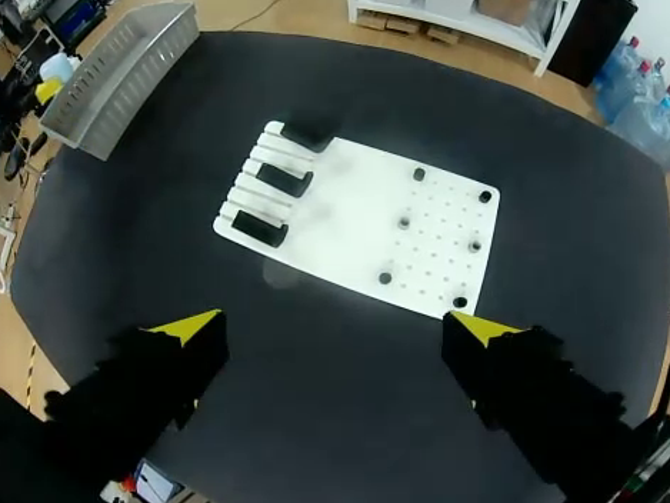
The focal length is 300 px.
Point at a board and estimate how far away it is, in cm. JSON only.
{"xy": [365, 212], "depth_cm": 31.9}
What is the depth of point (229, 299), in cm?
30.0
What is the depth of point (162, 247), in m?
0.325
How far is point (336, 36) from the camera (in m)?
1.518
